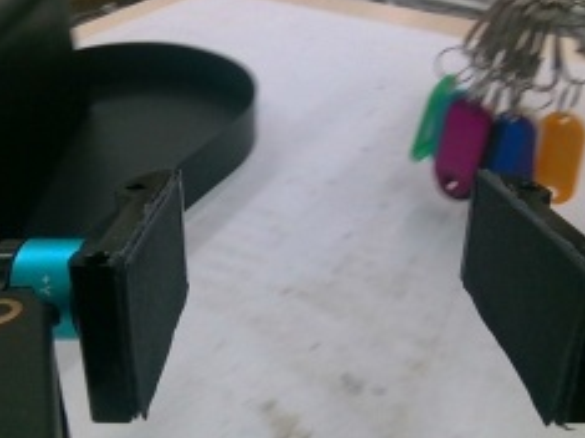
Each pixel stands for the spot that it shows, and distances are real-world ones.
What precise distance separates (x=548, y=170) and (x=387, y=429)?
15.0 cm

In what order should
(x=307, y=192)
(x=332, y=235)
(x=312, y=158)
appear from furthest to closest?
(x=312, y=158) → (x=307, y=192) → (x=332, y=235)

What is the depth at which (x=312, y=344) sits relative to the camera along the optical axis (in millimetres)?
214

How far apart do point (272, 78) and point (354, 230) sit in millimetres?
183

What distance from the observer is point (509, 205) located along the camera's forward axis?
0.304 feet

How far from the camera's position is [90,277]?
0.07 metres

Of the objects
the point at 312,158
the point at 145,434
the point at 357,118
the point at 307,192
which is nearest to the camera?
the point at 145,434

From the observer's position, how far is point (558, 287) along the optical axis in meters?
0.08

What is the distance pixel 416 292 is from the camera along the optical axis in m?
0.24

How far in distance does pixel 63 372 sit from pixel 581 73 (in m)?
0.42

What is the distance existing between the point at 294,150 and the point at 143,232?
25.2 centimetres

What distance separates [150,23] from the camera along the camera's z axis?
49.1cm

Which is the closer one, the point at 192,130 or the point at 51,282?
the point at 51,282

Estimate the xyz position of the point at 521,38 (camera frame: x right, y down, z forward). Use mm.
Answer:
(96, -76, 227)

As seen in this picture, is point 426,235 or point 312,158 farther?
point 312,158

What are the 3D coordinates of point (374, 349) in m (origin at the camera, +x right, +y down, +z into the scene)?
(0.032, 0.051, 0.212)

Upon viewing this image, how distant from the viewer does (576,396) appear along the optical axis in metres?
0.08

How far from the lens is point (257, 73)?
0.41m

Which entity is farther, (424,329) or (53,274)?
(424,329)

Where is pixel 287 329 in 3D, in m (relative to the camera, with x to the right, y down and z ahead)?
(-0.002, 0.044, 0.219)

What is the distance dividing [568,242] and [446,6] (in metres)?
2.73

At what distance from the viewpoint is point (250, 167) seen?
0.31m

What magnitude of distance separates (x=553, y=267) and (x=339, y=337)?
144mm
